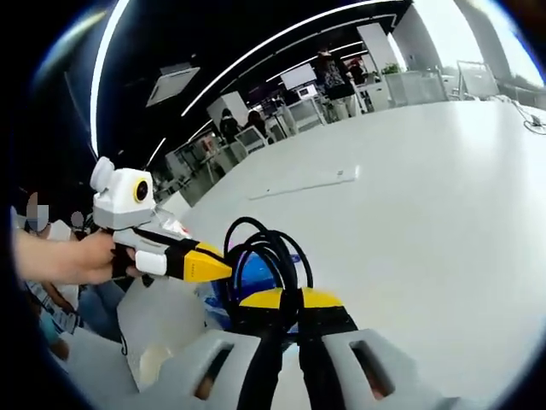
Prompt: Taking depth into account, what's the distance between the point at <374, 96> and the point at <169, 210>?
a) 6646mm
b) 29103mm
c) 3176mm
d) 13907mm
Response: c)

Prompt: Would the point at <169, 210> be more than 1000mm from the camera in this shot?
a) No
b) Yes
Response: b)

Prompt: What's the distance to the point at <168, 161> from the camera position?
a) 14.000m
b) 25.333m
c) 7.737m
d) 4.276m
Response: d)

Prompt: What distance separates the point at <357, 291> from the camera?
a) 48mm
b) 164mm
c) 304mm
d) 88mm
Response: b)

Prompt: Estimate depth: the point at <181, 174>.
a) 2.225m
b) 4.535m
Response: b)

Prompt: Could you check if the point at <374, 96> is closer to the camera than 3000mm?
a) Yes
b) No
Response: a)

